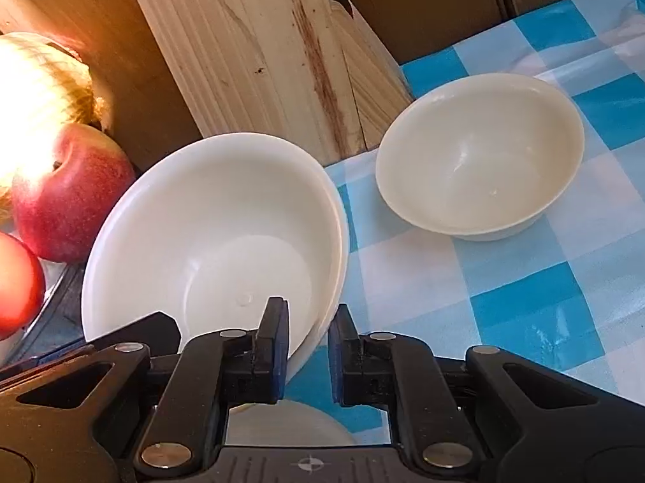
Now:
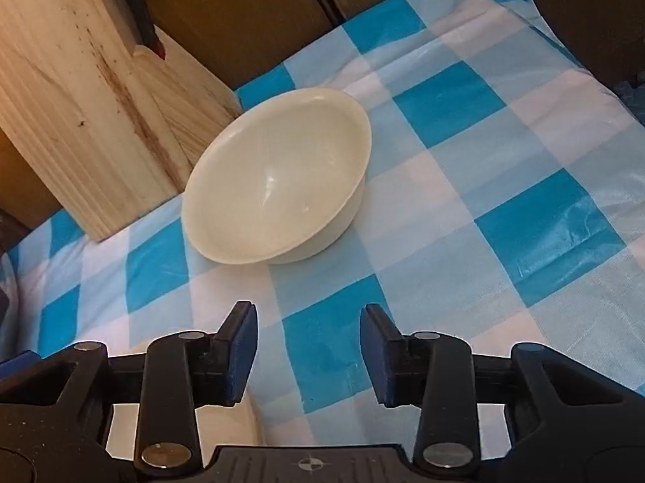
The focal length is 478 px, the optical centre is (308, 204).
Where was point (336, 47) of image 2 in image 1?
[509, 40]
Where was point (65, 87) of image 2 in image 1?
[252, 29]
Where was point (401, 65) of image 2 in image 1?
[576, 67]
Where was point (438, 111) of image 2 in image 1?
[617, 117]
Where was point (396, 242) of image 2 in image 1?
[587, 234]
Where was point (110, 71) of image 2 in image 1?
[305, 21]
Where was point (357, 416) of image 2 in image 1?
hidden
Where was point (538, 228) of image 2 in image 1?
out of view
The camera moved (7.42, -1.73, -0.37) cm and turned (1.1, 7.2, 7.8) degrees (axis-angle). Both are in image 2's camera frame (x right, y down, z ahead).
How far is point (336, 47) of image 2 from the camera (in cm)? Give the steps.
Match in image 1: (509, 40)
Lens distortion: too large to triangulate
Depth ≈ 36.1 cm
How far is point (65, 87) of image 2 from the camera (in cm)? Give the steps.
Match in image 1: (252, 29)
Lens distortion: too large to triangulate
Depth ≈ 27.3 cm
